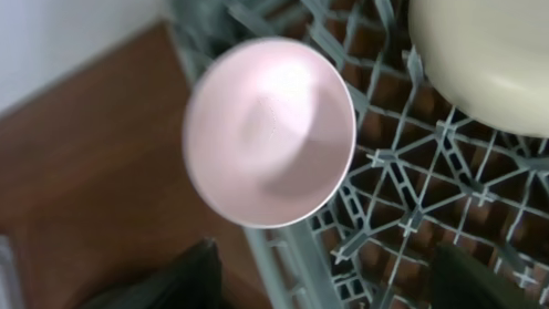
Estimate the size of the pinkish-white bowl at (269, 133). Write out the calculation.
Real size ≈ 12.4 cm
Edges: (269, 39), (269, 227)
Apparent size = 227 - 39 = 188 px
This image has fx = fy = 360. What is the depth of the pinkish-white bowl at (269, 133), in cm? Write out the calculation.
Depth = focal length · real size / apparent size = 360 · 12.4 / 188 = 23.7 cm
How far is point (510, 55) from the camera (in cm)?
21.6
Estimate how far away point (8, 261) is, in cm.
47.6
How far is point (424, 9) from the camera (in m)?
0.255
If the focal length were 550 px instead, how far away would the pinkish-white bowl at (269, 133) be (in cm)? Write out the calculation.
Depth = focal length · real size / apparent size = 550 · 12.4 / 188 = 36.3 cm
